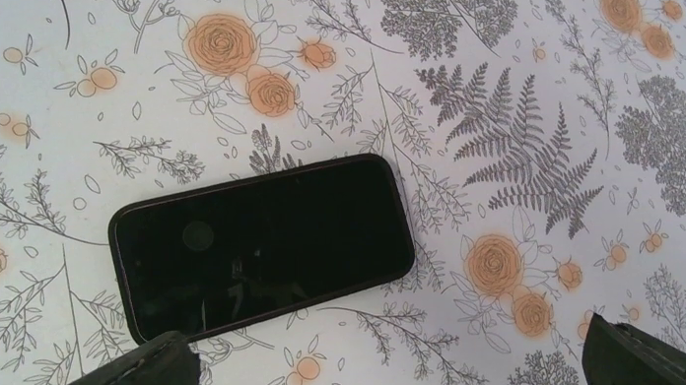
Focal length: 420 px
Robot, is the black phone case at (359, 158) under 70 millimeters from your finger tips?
Nope.

